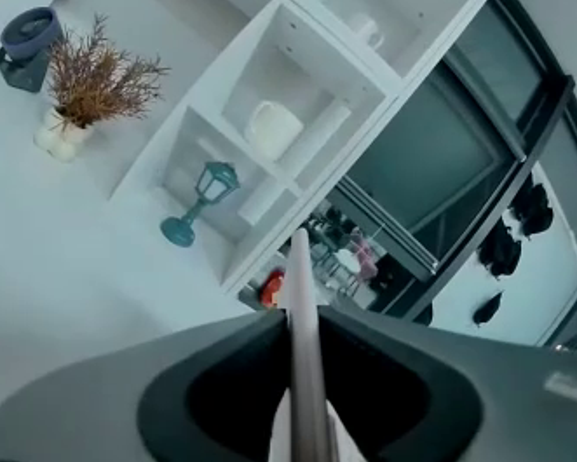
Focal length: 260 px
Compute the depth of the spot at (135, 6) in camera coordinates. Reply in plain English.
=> In camera coordinates, the spot at (135, 6) has a depth of 54.6 centimetres.
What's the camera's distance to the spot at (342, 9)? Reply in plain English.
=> Measured from the camera, the spot at (342, 9) is 54.1 centimetres away.
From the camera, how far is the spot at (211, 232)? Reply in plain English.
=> The scene depth at the spot at (211, 232) is 65.2 centimetres.
